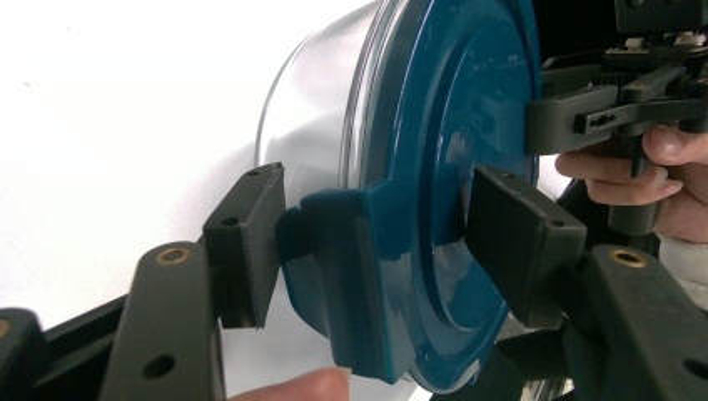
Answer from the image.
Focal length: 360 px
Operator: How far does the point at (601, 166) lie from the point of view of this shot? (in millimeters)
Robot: That's 206mm.
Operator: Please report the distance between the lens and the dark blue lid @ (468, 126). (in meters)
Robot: About 0.112m from the camera.
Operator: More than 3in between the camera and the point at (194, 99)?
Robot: Yes.
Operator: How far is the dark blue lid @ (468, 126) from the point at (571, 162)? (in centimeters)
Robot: Straight line: 14.1cm.
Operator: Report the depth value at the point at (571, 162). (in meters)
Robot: 0.216m from the camera.
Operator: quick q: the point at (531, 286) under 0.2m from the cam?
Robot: Yes.
